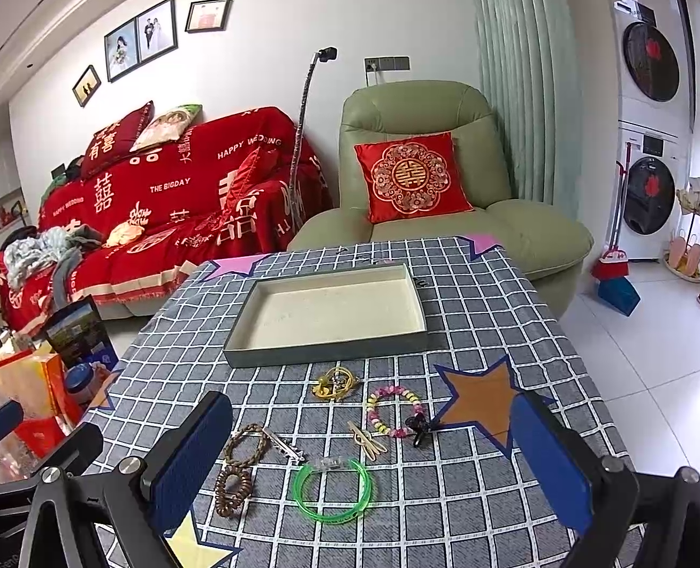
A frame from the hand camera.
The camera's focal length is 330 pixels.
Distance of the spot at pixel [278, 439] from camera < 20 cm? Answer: No.
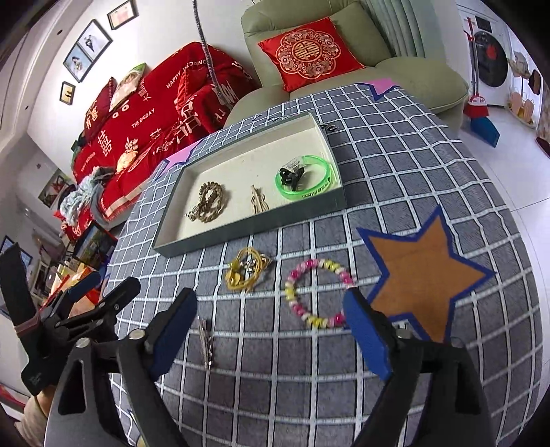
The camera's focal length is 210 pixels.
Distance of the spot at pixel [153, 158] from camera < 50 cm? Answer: No.
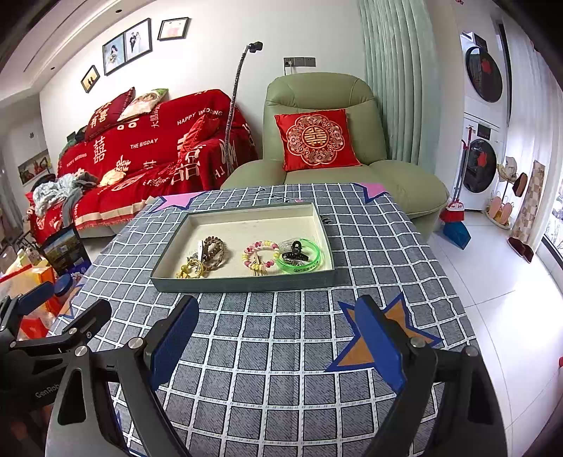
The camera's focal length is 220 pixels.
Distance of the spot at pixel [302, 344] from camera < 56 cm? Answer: Yes.
